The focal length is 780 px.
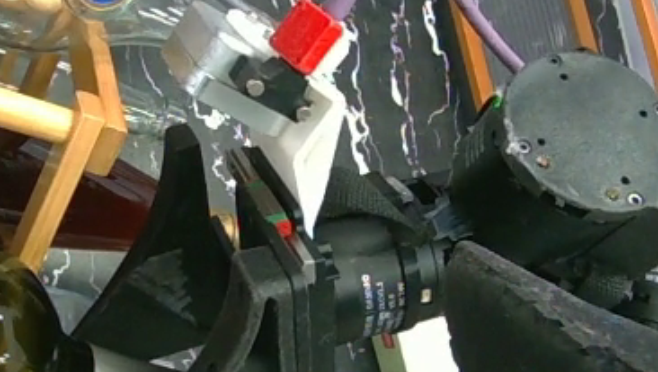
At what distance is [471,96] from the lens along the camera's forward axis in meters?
0.709

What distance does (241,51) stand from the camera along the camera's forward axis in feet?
0.781

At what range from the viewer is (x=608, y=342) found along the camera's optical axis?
0.096 m

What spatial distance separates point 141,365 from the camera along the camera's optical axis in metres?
0.283

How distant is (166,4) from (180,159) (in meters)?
0.062

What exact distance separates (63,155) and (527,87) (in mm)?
156

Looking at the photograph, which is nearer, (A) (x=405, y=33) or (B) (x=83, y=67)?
(B) (x=83, y=67)

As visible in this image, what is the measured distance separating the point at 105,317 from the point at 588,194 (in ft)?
0.558

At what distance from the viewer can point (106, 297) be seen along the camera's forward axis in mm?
286

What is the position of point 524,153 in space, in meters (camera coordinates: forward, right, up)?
(0.254, 0.060, 0.010)

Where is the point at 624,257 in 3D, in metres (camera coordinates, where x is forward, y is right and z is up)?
(0.273, 0.096, -0.023)

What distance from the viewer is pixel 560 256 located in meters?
0.273

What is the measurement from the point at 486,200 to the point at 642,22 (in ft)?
1.379

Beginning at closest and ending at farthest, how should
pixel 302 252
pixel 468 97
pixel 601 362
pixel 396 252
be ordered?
pixel 601 362
pixel 302 252
pixel 396 252
pixel 468 97

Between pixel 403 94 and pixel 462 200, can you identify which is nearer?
pixel 462 200

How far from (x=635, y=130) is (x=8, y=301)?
0.208 m

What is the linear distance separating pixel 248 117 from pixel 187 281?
0.083 metres

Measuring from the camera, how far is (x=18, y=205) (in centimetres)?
31.3

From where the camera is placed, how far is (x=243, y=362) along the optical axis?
247 millimetres

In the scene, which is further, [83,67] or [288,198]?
[83,67]

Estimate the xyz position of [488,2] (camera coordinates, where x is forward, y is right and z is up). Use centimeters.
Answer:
(76.3, 14.9, 17.6)

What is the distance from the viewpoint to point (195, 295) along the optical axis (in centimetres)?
29.9

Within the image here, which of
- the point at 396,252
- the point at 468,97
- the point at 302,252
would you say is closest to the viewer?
the point at 302,252
